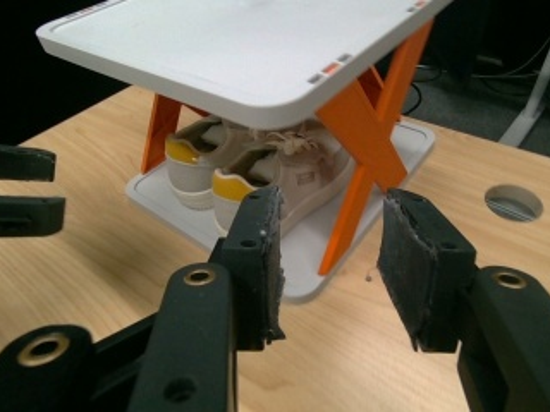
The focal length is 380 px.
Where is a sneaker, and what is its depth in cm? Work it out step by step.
Pixel: (296, 158)
Endpoints: (248, 146), (302, 217)
Size in the image = √((302 − 248)² + (217 − 146)²) = 89 px
True size ≈ 7.7 cm
Distance from the camera = focal length × true size / size in the image = 380 × 7.7 / 89 = 32.9 cm
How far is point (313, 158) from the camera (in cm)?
32.3
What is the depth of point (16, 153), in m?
0.254
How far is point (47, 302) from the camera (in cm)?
30.8
